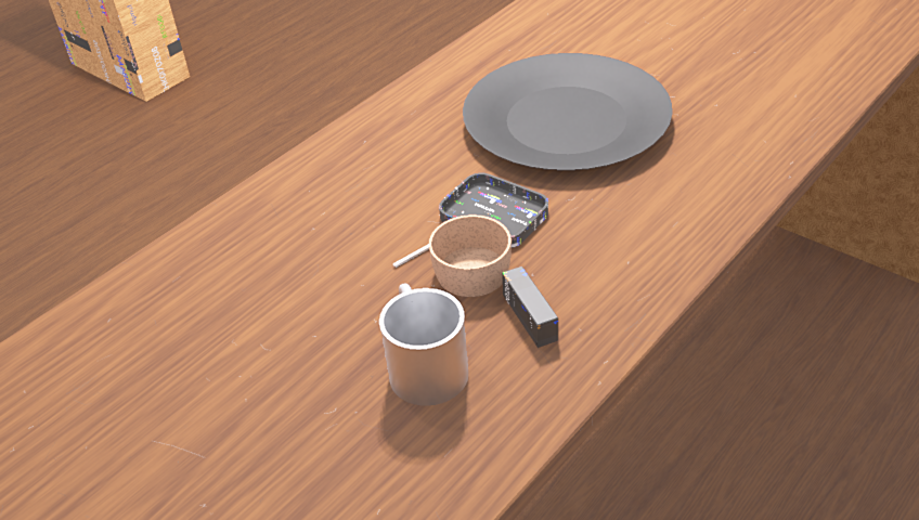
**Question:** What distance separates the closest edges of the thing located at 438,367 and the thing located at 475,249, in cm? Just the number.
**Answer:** 5.4

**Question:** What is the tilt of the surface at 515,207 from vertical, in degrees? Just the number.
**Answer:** 90

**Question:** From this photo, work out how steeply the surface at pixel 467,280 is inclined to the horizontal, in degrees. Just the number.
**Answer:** 86

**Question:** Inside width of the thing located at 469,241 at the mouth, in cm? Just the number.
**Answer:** 8.1

